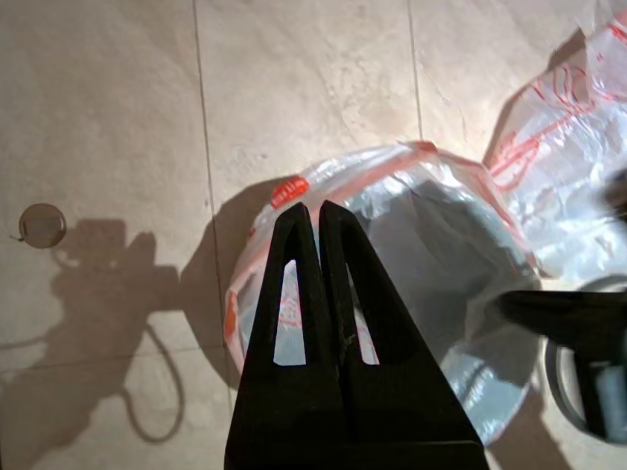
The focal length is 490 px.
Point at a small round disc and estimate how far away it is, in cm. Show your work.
Pixel: (42, 226)
Edges: (20, 215), (64, 236)
Size in pixels = sqrt((64 - 20)^2 + (236 - 215)^2) = 49 px
True size: about 5.8 cm
Distance from the camera = focal length * true size / size in pixels = 490 * 5.8 / 49 = 58.0 cm
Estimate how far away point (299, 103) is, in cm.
62.9
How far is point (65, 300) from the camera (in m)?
0.619
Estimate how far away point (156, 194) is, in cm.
60.6
